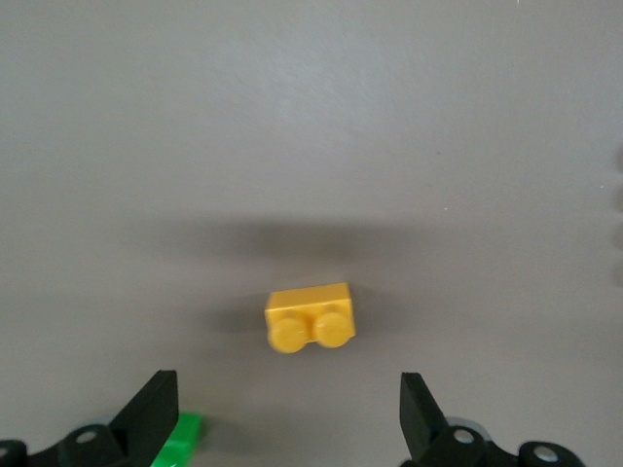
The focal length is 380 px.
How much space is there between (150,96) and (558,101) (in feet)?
1.007

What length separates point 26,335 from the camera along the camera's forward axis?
315 millimetres

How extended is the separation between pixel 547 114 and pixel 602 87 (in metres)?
0.044

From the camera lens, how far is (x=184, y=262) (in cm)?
30.4

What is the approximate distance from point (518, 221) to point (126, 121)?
31.6 cm

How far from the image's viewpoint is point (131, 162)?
0.287m

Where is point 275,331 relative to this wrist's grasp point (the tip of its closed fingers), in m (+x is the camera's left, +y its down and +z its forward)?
(0.017, 0.003, 0.099)

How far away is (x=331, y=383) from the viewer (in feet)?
1.081

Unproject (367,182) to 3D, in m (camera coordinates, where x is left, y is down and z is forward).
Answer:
(-0.041, -0.043, 0.294)

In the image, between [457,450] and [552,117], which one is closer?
[457,450]

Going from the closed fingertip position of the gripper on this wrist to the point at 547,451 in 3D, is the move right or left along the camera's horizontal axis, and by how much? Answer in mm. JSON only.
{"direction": "right", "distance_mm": 69}

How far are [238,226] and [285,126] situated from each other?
0.278ft

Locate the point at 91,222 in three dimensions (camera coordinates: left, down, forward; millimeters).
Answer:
(177, -12, 296)

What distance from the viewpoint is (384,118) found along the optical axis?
0.284 m

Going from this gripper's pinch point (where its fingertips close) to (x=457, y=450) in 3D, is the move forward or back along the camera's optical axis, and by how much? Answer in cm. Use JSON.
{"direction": "back", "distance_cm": 6.6}

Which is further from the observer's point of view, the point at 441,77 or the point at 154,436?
the point at 441,77

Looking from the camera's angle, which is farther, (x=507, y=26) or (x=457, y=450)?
(x=507, y=26)

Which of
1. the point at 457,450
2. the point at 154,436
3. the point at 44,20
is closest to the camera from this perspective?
the point at 457,450

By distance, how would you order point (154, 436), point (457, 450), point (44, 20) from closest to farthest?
point (457, 450)
point (154, 436)
point (44, 20)

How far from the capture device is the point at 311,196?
0.295 m

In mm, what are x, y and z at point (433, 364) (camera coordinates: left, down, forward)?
(-104, 110, 328)

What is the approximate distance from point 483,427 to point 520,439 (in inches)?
1.54

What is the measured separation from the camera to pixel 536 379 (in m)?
0.333

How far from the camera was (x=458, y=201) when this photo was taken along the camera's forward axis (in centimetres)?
29.8

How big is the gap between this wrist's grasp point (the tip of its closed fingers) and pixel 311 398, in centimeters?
18.6

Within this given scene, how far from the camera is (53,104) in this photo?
277 mm

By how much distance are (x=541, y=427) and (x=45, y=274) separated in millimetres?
453
